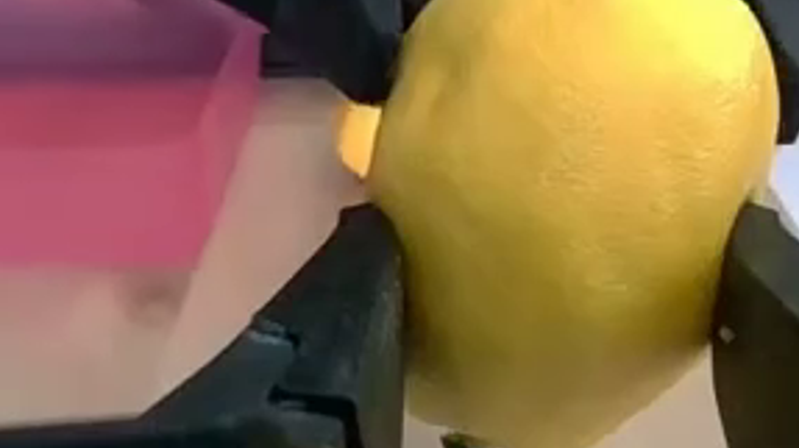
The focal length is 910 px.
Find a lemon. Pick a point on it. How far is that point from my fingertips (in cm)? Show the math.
Where the fingertips would meet: pixel (555, 262), depth ~ 10.9 cm
Lemon: pixel (572, 151), depth ~ 9.4 cm
Ahead = object depth - fingertip depth = 9.4 - 10.9 = -1.5 cm
Right of the fingertips ~ 0.0 cm
Down from the fingertips ~ -1.4 cm
Straight-line distance = sqrt(ahead**2 + right**2 + down**2) = sqrt((-1.5)**2 + 0.0**2 + (-1.4)**2) = 2.1 cm
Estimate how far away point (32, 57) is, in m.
0.557
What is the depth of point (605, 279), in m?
0.095
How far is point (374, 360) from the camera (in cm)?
8.1
